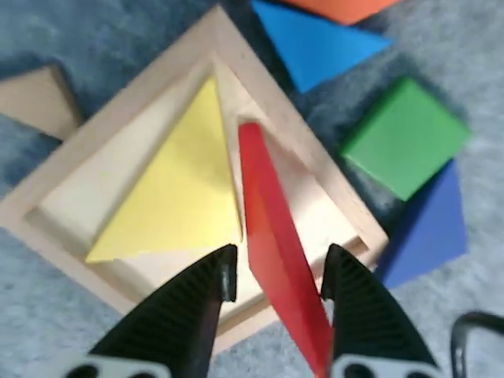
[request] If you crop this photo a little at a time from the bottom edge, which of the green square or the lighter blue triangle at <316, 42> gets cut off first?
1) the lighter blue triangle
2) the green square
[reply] 2
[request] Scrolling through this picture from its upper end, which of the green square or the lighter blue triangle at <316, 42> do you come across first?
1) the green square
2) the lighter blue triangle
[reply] 2
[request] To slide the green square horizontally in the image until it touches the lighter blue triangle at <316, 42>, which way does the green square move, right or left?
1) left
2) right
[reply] 1
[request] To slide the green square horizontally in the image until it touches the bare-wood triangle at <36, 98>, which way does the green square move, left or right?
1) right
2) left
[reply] 2
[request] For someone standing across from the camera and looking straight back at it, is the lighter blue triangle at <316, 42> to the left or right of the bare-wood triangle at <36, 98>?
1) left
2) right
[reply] 1
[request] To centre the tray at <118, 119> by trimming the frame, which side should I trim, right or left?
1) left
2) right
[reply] 2
